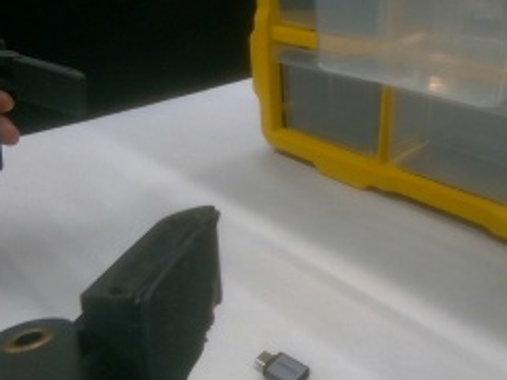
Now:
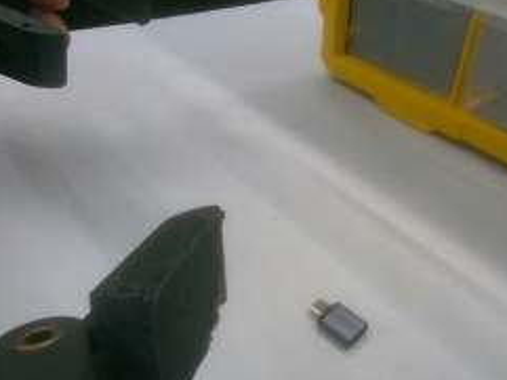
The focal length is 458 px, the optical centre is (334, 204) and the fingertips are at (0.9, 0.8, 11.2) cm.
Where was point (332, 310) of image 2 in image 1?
[275, 360]
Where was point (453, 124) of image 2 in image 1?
[384, 179]
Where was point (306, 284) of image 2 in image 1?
[251, 340]
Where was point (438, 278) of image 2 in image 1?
[375, 319]
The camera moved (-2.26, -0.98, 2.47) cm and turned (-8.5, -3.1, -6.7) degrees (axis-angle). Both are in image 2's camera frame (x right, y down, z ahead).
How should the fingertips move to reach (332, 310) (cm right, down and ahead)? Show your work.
In image 1: (275, 360)
Lens distortion: small
Corrected for the turn = (275, 360) rotated by (8.5, 3.1, 6.7) degrees = (289, 281)
Shift in x = 289 - 332 = -43 px
Pixels from centre = 289 - 334 = -45 px
Depth = (focal length * move right - pixels from centre * move ahead) / shift = (458 * (-2.26) - (-45) * 2.47) / (-43) = (-1035.08 - (-111.15)) / (-43) = -923.93 / (-43) = 21.5 cm
Right of the camera = (x - centre x) * depth / focal length = (332 - 334) * 21.5 / 458 = -0.1 cm
Down from the camera = (y - centre y) * depth / focal length = (310 - 204) * 21.5 / 458 = 5.0 cm
From the fingertips = (right, down, depth) - fingertips = (-0.1, 5.0, 21.5) - (0.9, 0.8, 11.2) = (-1.0, 4.2, 10.3) cm
Between the fingers? no
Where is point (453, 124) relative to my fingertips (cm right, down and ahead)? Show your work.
In image 1: (384, 179)
Lens distortion: small
Corrected for the turn = (384, 179) rotated by (8.5, 3.1, 6.7) degrees = (417, 117)
Shift in x = 417 - 453 = -36 px
Pixels from centre = 417 - 334 = 83 px
Depth = (focal length * move right - pixels from centre * move ahead) / shift = (458 * (-2.26) - 83 * 2.47) / (-36) = (-1035.08 - 205.01) / (-36) = -1240.09 / (-36) = 34.4 cm
Right of the camera = (x - centre x) * depth / focal length = (453 - 334) * 34.4 / 458 = 8.9 cm
Down from the camera = (y - centre y) * depth / focal length = (124 - 204) * 34.4 / 458 = -6.0 cm
From the fingertips = (right, down, depth) - fingertips = (8.9, -6.0, 34.4) - (0.9, 0.8, 11.2) = (8.0, -6.8, 23.2) cm
Between the fingers? no
